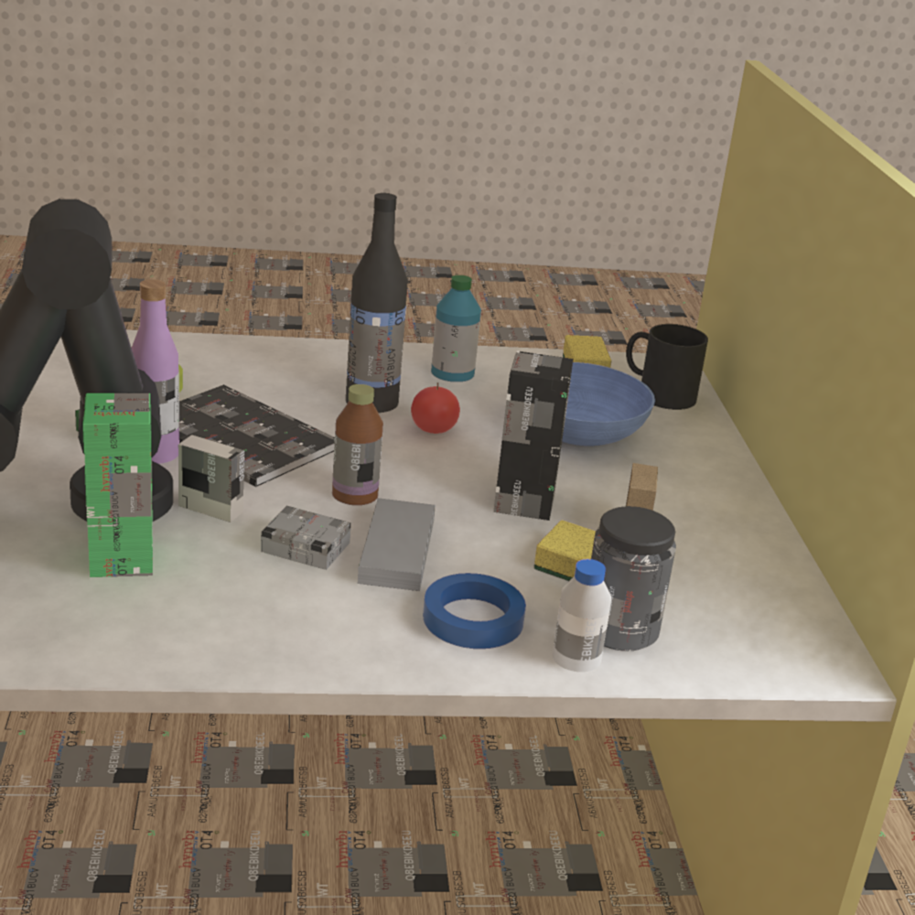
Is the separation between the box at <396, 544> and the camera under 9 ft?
Yes.

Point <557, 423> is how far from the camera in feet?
5.4 ft.

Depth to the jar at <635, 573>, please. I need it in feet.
4.7 ft.

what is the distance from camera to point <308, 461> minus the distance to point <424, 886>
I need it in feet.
-0.9 ft.

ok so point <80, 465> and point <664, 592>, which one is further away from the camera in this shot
Point <80, 465>.

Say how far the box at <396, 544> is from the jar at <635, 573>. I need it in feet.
1.0 ft.

